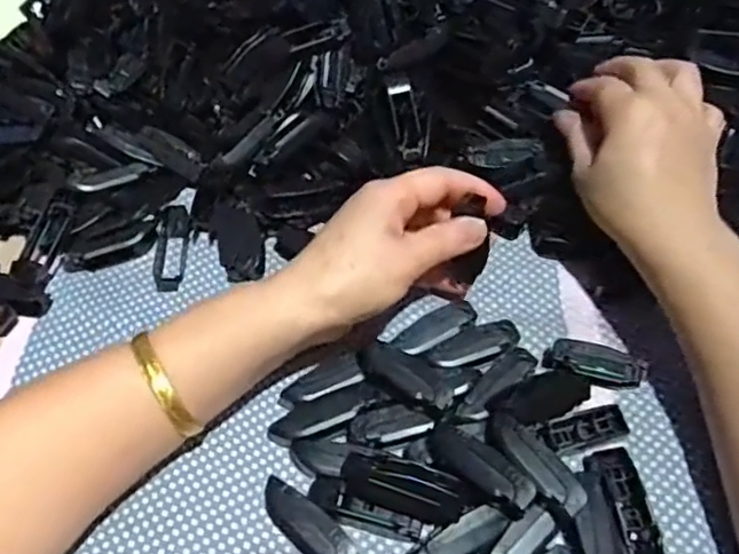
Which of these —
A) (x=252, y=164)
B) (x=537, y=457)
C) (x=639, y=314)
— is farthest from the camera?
(x=252, y=164)

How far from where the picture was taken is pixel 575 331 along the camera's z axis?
0.381 meters

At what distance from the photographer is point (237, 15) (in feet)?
1.436

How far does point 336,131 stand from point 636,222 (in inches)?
7.20

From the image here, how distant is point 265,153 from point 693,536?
1.010ft

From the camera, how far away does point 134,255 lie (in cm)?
41.0

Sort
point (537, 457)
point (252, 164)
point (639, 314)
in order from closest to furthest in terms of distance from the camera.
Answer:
point (537, 457) < point (639, 314) < point (252, 164)

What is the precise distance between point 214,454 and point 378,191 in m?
0.157

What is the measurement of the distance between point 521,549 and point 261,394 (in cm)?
15.2

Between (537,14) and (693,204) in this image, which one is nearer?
(693,204)

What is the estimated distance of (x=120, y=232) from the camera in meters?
0.412

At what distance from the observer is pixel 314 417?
1.121 ft

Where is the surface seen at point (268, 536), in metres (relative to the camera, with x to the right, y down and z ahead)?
(-0.048, 0.123, 0.323)

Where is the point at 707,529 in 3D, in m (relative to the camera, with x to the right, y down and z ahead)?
(0.160, 0.120, 0.322)

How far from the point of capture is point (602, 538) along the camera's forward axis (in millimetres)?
305

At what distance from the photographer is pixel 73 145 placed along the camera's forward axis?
16.17 inches

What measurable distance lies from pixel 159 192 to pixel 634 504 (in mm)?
319

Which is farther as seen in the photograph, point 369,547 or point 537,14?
point 537,14

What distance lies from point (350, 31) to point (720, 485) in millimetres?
323

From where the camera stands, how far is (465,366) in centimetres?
35.8

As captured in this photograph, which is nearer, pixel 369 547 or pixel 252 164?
pixel 369 547

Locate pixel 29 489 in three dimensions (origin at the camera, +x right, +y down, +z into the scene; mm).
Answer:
(-139, 87, 277)

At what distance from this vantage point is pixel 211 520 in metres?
0.328
